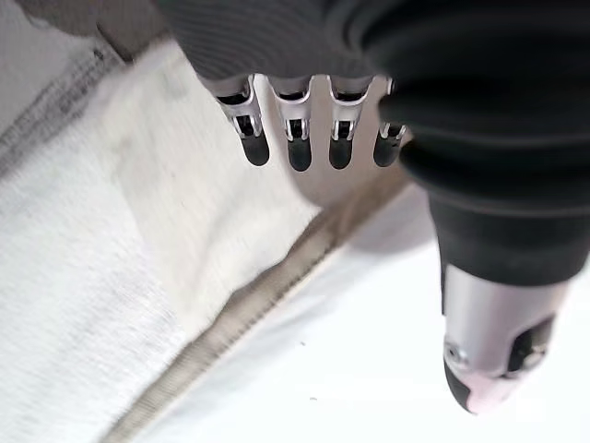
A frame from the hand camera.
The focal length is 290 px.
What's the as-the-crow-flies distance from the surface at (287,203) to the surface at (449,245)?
19.1 centimeters
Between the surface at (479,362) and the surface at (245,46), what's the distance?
10.0 centimeters
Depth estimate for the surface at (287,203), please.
25.2 centimeters
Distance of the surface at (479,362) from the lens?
7.8 centimeters
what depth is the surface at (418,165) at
6.4 centimeters
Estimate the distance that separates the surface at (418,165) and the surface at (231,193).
21.7 centimeters
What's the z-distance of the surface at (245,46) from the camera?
6.9 centimeters
